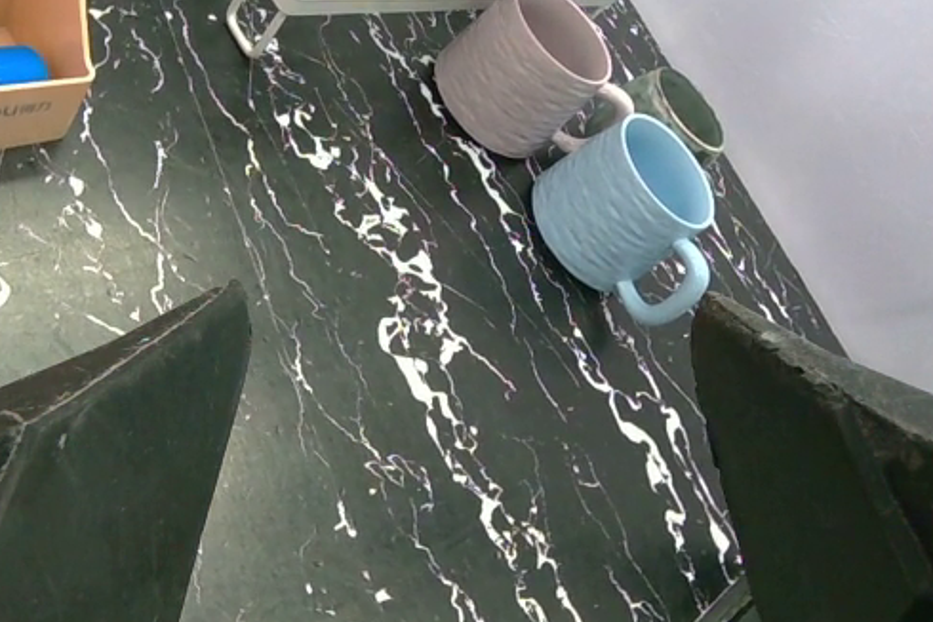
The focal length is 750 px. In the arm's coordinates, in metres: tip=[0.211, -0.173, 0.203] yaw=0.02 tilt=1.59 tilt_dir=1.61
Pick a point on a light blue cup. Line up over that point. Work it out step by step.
Light blue cup: pixel (623, 204)
Where the gripper would land: (131, 543)
Gap right in the picture ~ 0.213 m
Gap up in the picture ~ 0.232 m
Picture right, in the arm's axes = (cos(yaw), sin(yaw)) = (cos(0.02), sin(0.02)) = (1.000, 0.020)
Picture up, in the arm's axes = (-sin(yaw), cos(yaw)) = (-0.020, 1.000)
Move = gap right * picture right + gap up * picture up = 0.213 * (1.000, 0.020) + 0.232 * (-0.020, 1.000) = (0.208, 0.236) m
New position = tip + move = (0.211, -0.173) + (0.208, 0.236) = (0.419, 0.063) m
Distance to move = sqrt(0.208**2 + 0.236**2) = 0.315 m
Already lined up (within 0.02 m)? 0.315 >= 0.02, so no
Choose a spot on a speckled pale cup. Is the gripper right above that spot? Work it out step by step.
Speckled pale cup: pixel (524, 67)
Where the gripper would land: (131, 543)
Gap right in the picture ~ 0.132 m
Gap up in the picture ~ 0.303 m
Picture right, in the arm's axes = (cos(yaw), sin(yaw)) = (cos(0.02), sin(0.02)) = (1.000, 0.020)
Picture up, in the arm's axes = (-sin(yaw), cos(yaw)) = (-0.020, 1.000)
Move = gap right * picture right + gap up * picture up = 0.132 * (1.000, 0.020) + 0.303 * (-0.020, 1.000) = (0.126, 0.306) m
New position = tip + move = (0.211, -0.173) + (0.126, 0.306) = (0.337, 0.133) m
Distance to move = sqrt(0.126**2 + 0.306**2) = 0.331 m
Lined up (within 0.02 m)? 0.331 >= 0.02, so no
